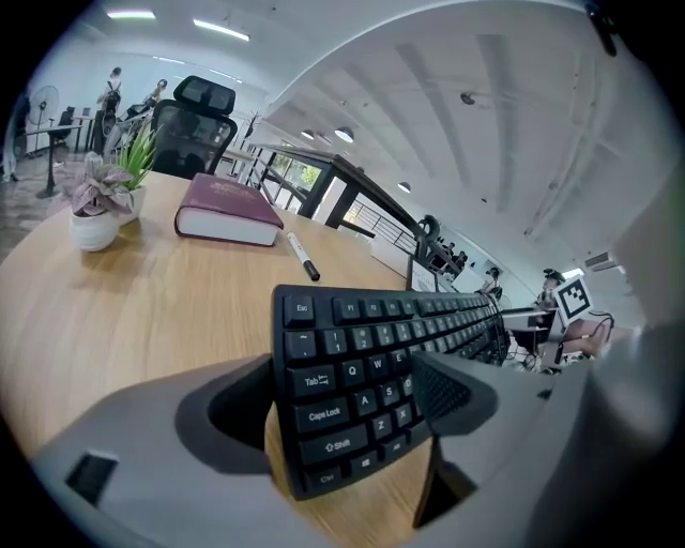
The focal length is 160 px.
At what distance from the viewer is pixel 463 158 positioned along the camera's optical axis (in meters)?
3.171

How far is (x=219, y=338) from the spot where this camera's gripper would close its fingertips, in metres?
0.109

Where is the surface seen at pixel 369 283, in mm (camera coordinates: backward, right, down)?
(-378, 68, 20)

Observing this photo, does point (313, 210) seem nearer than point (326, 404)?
No

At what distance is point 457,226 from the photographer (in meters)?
5.003

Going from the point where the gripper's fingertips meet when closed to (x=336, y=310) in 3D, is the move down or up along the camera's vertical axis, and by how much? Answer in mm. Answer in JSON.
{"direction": "up", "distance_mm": 29}

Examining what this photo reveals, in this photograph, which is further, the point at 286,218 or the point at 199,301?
the point at 286,218

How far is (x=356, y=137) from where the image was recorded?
5135 millimetres

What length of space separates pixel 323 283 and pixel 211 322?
176 millimetres

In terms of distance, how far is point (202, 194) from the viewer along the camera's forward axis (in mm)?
188

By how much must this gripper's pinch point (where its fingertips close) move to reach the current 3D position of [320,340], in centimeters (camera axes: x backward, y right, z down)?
(1.1, -2.1, -1.1)

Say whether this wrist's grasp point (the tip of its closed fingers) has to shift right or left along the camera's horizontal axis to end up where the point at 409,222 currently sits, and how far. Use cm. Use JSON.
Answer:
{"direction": "right", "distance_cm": 46.0}

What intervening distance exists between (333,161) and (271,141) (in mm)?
6757

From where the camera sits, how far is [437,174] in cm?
479.4

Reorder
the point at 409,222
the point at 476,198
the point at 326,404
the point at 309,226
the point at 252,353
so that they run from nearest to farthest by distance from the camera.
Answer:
the point at 326,404
the point at 252,353
the point at 309,226
the point at 409,222
the point at 476,198

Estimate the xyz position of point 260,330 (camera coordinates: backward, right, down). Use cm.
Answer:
(-14.0, -7.7, 5.3)

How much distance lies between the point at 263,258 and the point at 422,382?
0.244m

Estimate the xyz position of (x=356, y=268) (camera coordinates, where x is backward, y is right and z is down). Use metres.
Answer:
(-0.413, 0.041, -0.017)

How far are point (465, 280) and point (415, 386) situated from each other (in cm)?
178.5

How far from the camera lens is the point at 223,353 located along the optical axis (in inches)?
4.07

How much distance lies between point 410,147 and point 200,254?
625.3 cm

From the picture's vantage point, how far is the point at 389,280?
0.474 meters

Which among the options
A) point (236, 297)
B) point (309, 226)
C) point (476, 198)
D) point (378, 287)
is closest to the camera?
point (236, 297)

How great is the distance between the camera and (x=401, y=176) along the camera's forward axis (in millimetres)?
6144

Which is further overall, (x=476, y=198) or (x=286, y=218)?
(x=476, y=198)

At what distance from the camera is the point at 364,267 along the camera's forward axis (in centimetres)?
45.5

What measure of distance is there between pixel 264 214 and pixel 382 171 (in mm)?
7955
